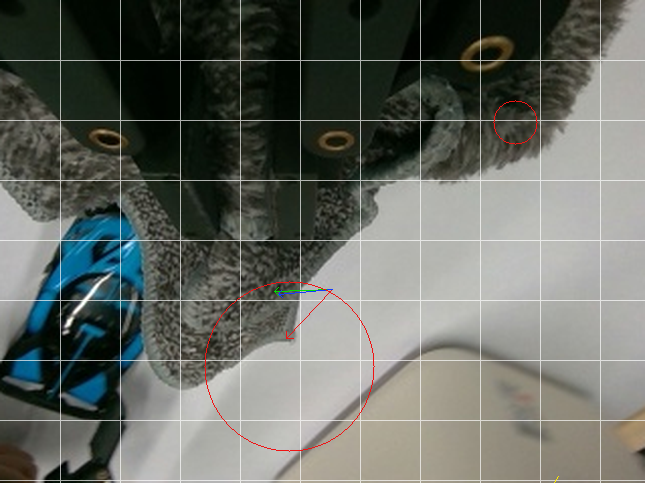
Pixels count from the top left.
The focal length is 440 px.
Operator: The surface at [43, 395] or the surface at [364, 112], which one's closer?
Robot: The surface at [364, 112].
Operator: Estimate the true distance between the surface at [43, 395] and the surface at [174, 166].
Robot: 24.7 cm.
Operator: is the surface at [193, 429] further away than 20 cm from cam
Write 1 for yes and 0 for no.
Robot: 1
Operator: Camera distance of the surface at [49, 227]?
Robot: 21.6 cm.
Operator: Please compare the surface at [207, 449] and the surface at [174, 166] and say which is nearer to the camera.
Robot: The surface at [174, 166].
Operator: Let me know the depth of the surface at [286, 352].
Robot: 28.7 cm.
